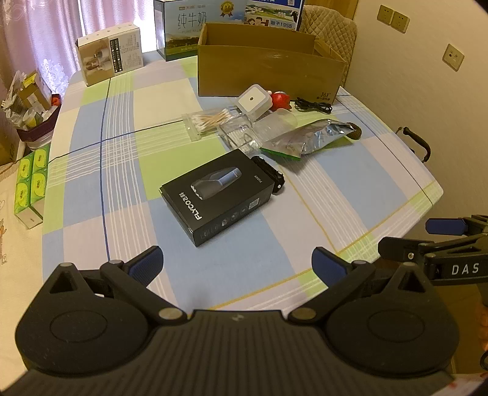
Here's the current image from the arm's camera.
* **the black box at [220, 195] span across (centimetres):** 8.8
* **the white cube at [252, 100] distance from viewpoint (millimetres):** 429
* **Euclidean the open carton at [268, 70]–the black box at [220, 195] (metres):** 0.322
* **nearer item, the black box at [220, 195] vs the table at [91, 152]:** black box
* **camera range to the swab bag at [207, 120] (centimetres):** 40.9
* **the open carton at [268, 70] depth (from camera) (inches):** 17.1
